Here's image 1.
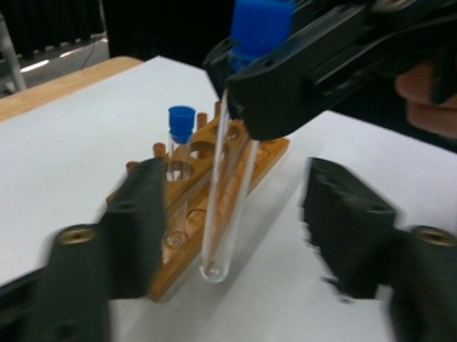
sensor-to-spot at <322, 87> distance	90 mm
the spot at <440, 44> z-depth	83 mm
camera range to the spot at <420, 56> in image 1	89 mm
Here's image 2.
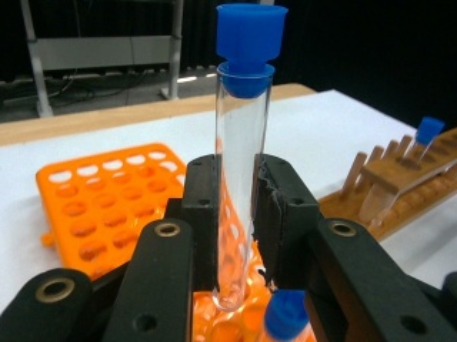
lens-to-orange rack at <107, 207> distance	232 mm
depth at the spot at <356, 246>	66 mm
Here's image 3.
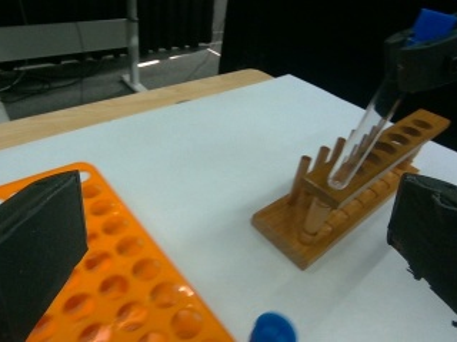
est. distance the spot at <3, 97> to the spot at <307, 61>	1560 mm
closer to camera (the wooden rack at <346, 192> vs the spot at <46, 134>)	the wooden rack at <346, 192>
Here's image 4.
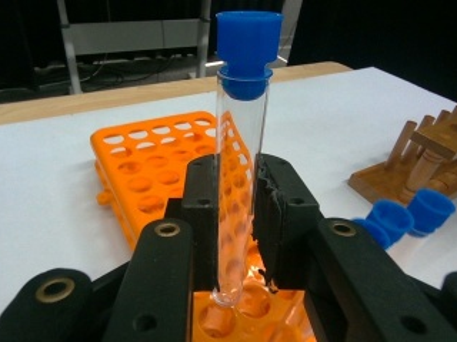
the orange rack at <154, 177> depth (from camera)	234 mm
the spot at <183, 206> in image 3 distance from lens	318 mm
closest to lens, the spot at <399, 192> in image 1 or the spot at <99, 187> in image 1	the spot at <99, 187> in image 1
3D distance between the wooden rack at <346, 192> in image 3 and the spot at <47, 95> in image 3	1855 mm
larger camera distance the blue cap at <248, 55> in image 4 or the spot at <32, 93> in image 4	the spot at <32, 93> in image 4
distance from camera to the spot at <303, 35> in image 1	88 mm
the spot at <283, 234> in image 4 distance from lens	77 mm
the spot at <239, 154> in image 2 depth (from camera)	76 mm
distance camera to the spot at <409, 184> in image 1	359 mm
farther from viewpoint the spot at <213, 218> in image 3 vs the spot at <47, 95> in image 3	the spot at <47, 95> in image 3
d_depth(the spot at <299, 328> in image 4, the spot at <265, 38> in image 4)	93 mm
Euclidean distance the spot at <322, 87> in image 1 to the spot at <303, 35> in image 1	16 mm
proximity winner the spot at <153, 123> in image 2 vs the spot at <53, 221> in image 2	the spot at <53, 221> in image 2
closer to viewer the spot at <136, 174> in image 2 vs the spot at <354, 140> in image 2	the spot at <136, 174> in image 2
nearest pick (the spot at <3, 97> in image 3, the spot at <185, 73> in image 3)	the spot at <3, 97> in image 3
